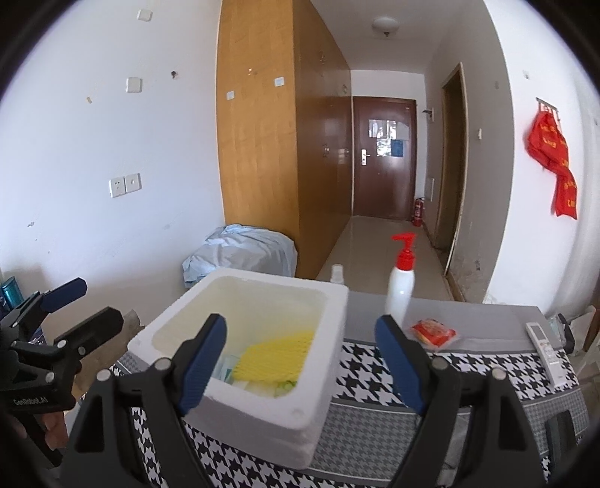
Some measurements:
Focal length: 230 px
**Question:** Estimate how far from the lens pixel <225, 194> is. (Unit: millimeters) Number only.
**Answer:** 1547

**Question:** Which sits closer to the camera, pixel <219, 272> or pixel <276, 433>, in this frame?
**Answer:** pixel <276, 433>

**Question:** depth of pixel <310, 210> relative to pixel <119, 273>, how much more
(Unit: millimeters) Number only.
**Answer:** 777

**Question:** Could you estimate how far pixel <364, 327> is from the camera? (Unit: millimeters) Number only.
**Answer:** 409

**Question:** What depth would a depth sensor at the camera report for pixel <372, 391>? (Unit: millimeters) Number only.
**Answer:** 281

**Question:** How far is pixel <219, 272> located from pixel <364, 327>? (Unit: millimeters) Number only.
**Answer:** 280

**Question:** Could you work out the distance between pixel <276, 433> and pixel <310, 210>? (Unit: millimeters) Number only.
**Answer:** 1588

